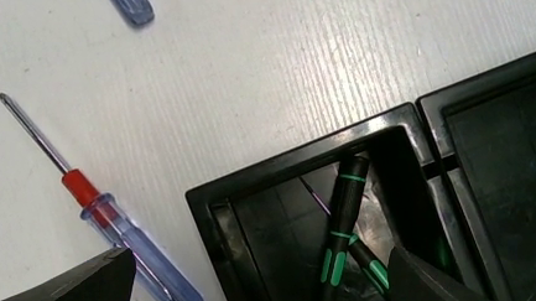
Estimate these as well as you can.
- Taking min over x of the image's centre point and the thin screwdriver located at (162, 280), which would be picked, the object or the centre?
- The object.
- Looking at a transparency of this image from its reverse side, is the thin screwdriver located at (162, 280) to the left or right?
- Right.
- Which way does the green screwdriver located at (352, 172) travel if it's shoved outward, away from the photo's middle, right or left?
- Right.
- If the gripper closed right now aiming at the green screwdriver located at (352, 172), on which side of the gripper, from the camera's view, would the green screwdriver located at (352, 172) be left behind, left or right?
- Right.
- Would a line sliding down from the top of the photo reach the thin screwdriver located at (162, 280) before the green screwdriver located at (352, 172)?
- No.
